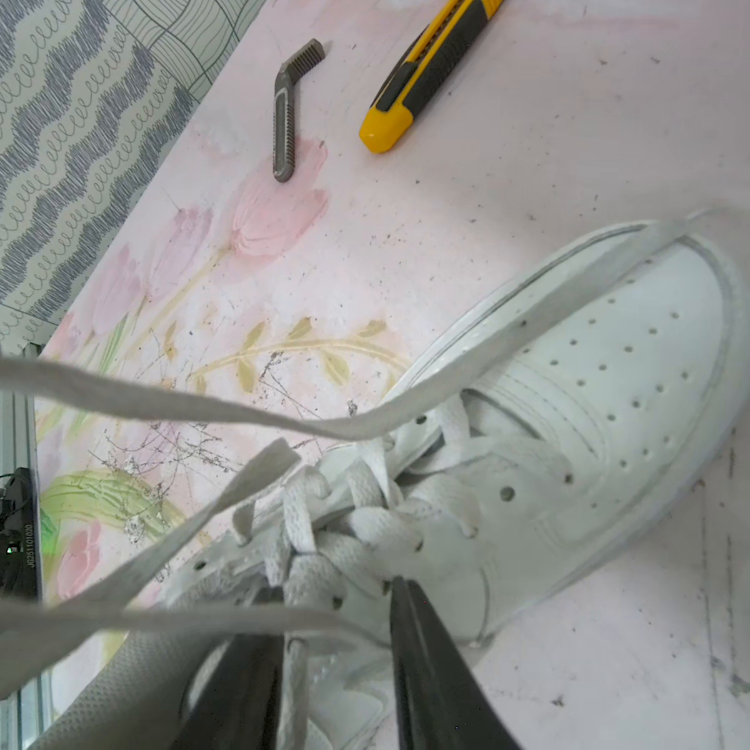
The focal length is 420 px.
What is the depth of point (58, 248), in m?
0.551
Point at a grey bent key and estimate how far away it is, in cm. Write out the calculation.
Position in the image: (311, 53)
Edge pixels: (273, 167), (306, 43)
Size in the image = √((306 - 273)² + (167 - 43)²) = 128 px
True size ≈ 10.8 cm
Depth = focal length × true size / size in the image = 420 × 10.8 / 128 = 35.4 cm
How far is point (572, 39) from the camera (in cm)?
22.4
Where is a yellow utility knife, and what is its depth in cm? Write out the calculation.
Position in the image: (440, 45)
Edge pixels: (405, 52), (443, 80)
Size in the image = √((443 - 405)² + (80 - 52)²) = 47 px
True size ≈ 3.1 cm
Depth = focal length × true size / size in the image = 420 × 3.1 / 47 = 27.7 cm
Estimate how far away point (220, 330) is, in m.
0.333
